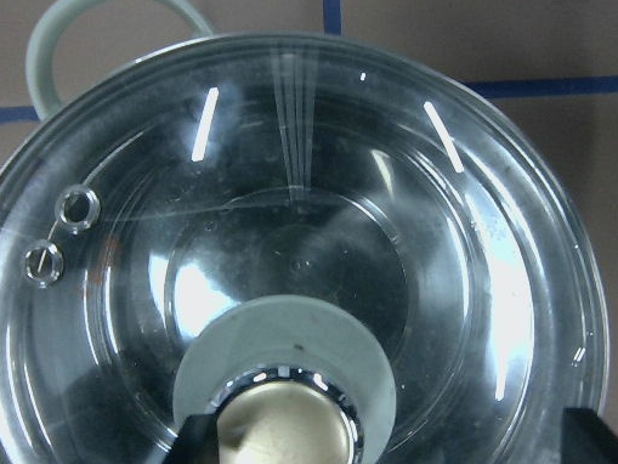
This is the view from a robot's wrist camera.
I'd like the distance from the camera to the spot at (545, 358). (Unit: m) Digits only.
0.217
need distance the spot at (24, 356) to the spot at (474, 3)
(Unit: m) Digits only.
0.283
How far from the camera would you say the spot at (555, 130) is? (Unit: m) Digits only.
0.322
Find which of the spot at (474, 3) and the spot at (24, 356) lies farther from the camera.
spot at (474, 3)
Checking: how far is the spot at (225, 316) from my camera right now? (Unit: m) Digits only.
0.179
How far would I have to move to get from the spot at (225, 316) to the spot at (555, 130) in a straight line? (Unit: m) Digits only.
0.240
